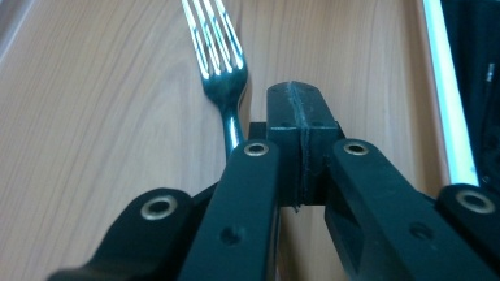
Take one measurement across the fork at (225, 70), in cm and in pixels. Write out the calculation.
Physical size ≈ 2.4 cm
Edges: (201, 77), (245, 66)
Apparent size = √((245 - 201)² + (77 - 66)²) = 45 px
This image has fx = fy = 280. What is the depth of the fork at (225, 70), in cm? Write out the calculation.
Depth = focal length · physical size / apparent size = 280 · 2.4 / 45 = 14.9 cm
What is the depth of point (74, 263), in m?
0.120
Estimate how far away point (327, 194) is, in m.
0.086
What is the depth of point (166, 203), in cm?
6.3
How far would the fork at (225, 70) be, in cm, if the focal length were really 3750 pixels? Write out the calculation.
Depth = focal length · physical size / apparent size = 3750 · 2.4 / 45 = 200.0 cm
